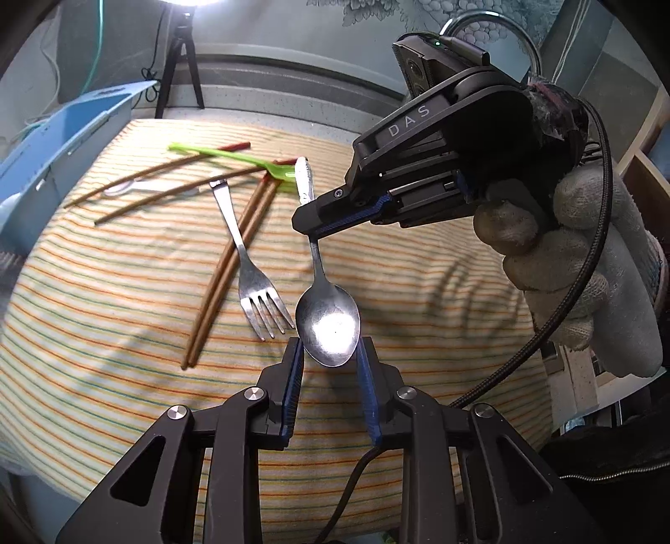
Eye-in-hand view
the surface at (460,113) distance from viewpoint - 0.076 metres
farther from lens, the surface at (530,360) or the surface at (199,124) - the surface at (199,124)
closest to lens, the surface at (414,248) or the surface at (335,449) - the surface at (335,449)
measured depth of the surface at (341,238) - 0.211 metres
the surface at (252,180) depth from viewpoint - 0.229 metres
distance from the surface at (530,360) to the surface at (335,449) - 0.221 metres
